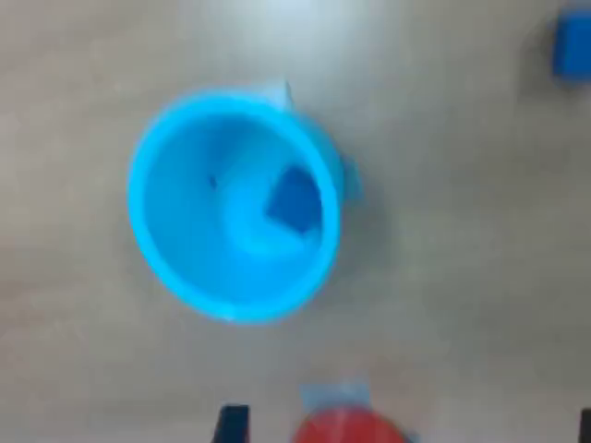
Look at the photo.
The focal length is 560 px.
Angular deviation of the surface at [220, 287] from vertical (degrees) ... 2
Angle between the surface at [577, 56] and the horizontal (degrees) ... 1
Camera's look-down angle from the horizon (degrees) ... 69
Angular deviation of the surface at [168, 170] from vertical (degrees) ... 4
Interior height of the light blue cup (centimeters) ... 7.0
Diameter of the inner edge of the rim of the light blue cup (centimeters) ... 9.5
